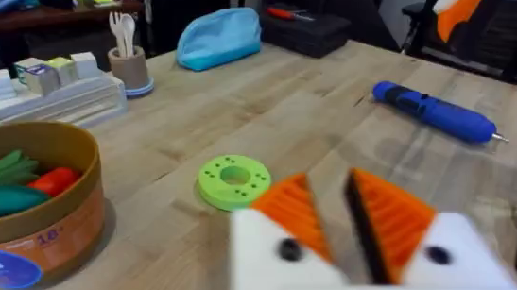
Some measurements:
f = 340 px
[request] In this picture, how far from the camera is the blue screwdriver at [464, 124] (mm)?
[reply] 535mm
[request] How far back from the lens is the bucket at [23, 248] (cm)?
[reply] 26.2cm
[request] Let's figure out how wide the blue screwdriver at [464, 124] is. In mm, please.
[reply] 42mm
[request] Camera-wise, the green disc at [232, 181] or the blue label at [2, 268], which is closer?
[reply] the blue label
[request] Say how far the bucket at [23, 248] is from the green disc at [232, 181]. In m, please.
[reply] 0.234m
